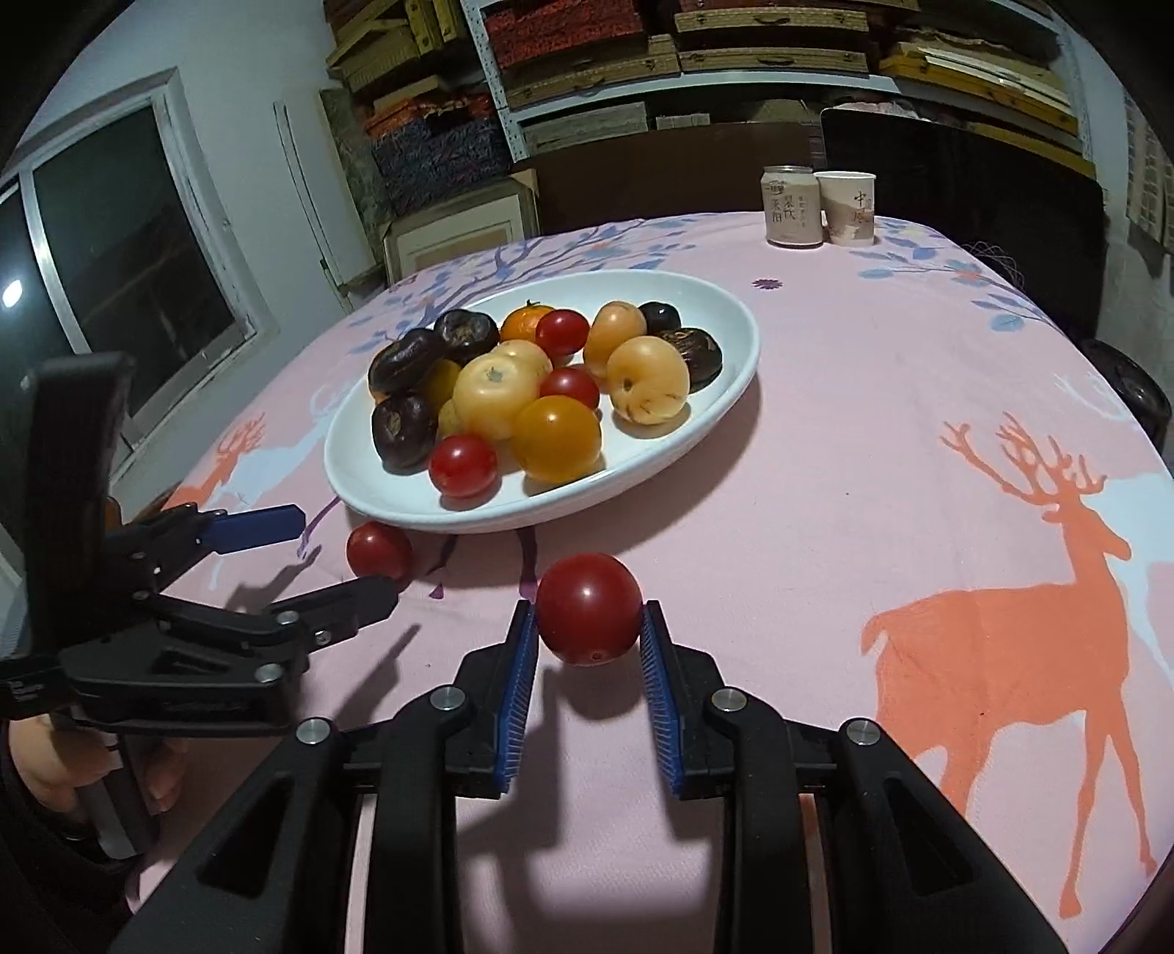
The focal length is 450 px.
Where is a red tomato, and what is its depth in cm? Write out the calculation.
Pixel: (588, 604)
Endpoints: (589, 553), (589, 665)
Size in the image = 665 - 553 = 112 px
Actual size ≈ 2.9 cm
Depth = focal length · actual size / size in the image = 450 · 2.9 / 112 = 11.7 cm
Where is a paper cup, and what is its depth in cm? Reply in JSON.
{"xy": [845, 194], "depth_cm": 33.4}
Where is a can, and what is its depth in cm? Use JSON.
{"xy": [789, 187], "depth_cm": 34.8}
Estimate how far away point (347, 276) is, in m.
1.339
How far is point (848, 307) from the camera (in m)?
0.277
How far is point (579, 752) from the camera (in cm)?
12.5
